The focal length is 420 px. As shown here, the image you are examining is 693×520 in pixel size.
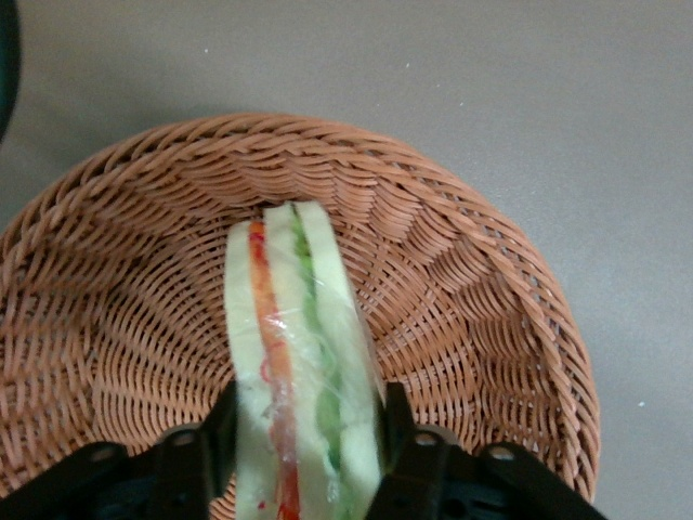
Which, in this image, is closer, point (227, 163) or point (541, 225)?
point (227, 163)

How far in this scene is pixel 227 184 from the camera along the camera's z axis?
0.194 m

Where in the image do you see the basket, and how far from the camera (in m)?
[466,293], 0.201 m

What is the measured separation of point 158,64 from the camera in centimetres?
21.5

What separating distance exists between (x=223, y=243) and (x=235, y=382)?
88 mm

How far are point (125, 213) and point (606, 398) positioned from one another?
0.884ft

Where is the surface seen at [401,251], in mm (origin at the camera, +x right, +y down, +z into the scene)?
(26, -7, 214)

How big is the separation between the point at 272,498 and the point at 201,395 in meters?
0.109

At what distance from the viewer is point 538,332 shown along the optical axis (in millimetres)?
172

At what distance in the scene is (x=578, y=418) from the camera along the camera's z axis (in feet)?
0.587

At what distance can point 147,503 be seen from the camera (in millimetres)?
89

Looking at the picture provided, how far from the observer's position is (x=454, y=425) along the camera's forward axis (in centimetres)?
22.3

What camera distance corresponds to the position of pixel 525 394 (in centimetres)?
19.4

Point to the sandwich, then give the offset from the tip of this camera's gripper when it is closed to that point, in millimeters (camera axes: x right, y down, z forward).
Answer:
(298,358), offset (-6, -20, -17)

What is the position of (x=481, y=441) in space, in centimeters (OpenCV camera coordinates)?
(7.0, 9.4, 22.3)

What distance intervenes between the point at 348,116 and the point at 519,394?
6.32 inches

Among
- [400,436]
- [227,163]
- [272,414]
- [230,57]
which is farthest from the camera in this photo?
[230,57]

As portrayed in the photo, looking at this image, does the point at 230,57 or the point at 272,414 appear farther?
the point at 230,57

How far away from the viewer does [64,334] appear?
0.218 m
